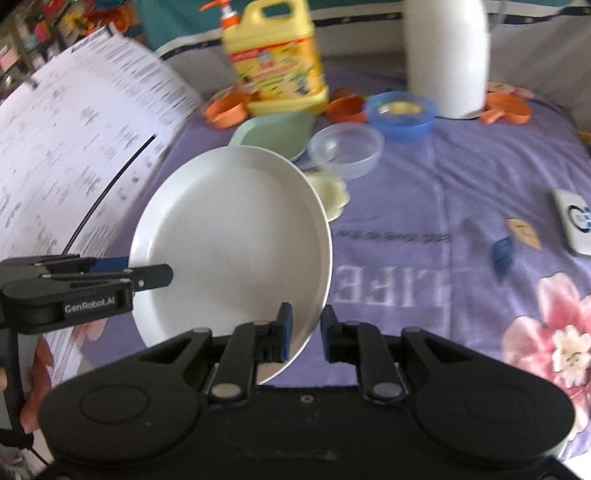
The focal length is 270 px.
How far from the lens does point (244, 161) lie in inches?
7.47

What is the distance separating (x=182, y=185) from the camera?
0.670ft

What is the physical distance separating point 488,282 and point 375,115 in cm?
28.2

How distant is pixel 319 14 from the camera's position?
16.84 inches

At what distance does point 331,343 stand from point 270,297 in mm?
78

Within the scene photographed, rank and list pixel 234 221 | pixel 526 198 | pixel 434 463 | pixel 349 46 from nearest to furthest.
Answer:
pixel 434 463 → pixel 234 221 → pixel 526 198 → pixel 349 46

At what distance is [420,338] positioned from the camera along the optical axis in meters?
0.08

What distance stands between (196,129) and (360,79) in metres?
0.36

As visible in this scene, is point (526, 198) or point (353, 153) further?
point (353, 153)

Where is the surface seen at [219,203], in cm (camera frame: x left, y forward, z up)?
(6.4, 19.5, 3.0)

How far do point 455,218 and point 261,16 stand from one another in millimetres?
418

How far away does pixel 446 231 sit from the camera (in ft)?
0.88

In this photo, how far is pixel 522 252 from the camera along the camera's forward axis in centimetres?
22.7

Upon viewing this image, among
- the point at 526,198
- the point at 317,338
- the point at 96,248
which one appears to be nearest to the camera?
the point at 317,338

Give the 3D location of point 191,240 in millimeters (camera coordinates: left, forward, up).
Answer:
(87, 196, 3)

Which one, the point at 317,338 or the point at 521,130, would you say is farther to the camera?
the point at 521,130

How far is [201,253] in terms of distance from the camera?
192 millimetres

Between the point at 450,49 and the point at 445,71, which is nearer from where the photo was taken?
the point at 450,49

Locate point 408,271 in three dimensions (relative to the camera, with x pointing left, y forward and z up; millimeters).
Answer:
(-100, 254, -27)

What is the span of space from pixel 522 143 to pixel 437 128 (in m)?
0.15

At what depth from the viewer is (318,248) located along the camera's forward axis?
0.16m

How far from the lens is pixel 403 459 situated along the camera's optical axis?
3.5cm

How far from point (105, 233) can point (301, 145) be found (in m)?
0.40
